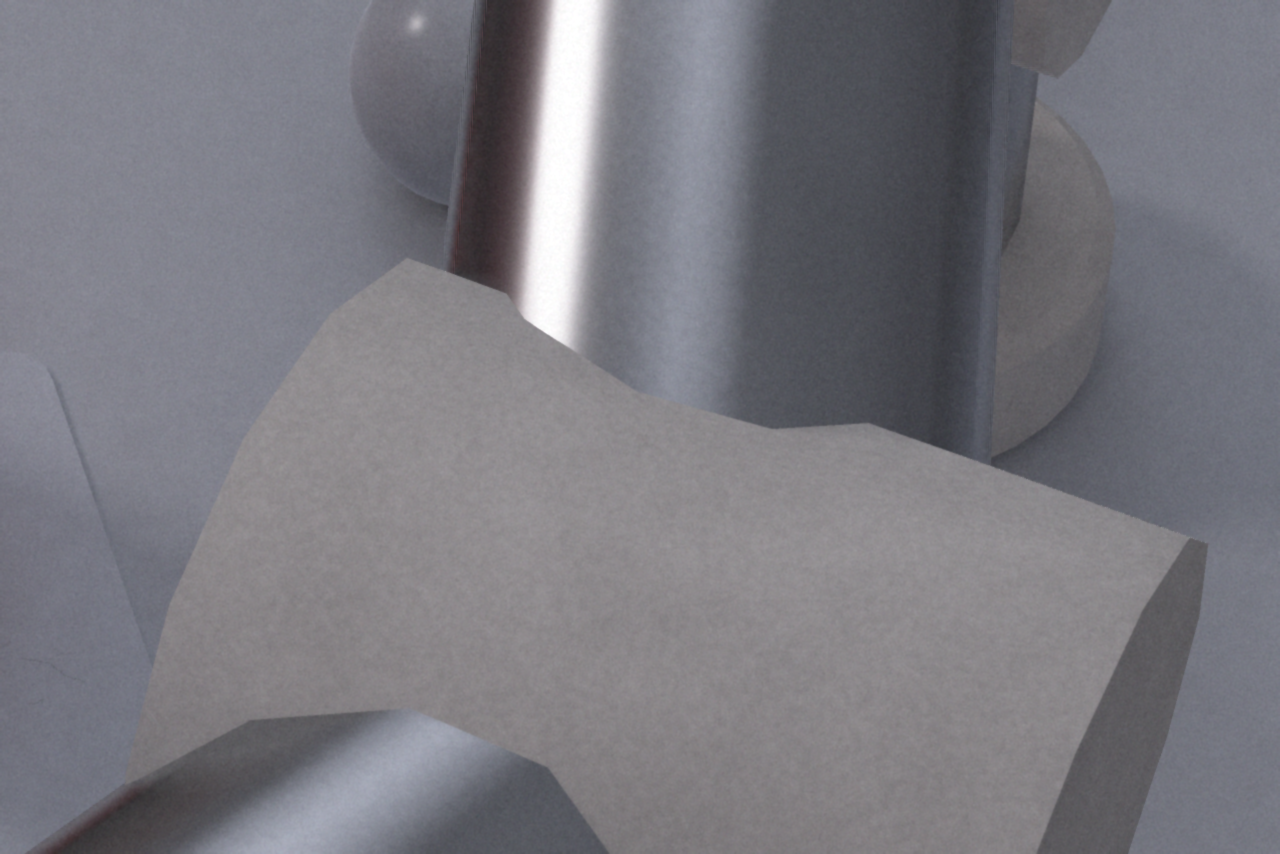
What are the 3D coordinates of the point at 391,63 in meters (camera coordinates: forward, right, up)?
(0.742, -0.051, 0.075)

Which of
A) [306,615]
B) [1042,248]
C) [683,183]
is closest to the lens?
[306,615]

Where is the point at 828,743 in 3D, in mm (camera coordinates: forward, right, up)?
(302, 16, -26)

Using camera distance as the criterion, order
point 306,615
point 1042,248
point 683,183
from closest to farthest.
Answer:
point 306,615 → point 683,183 → point 1042,248

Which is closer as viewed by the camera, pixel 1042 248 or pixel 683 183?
pixel 683 183

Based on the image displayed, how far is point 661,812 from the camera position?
303 millimetres

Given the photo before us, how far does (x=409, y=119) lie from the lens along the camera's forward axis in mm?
742

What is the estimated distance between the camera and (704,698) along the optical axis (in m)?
0.305

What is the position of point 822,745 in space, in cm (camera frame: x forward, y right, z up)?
(30.2, 1.5, -2.7)

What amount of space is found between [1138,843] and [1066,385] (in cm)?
10.3

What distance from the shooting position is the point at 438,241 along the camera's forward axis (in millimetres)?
773

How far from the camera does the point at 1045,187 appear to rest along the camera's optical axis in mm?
736

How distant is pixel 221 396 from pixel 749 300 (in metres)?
0.427

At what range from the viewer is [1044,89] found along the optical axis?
0.802m

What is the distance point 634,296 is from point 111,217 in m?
0.462

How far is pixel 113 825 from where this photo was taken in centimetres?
30.7

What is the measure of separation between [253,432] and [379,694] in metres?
0.027

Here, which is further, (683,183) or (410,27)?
(410,27)

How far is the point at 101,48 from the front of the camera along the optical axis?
809 mm

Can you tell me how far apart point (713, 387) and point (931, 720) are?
1.64 inches

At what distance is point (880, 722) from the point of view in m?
0.301

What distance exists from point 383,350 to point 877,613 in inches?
2.06
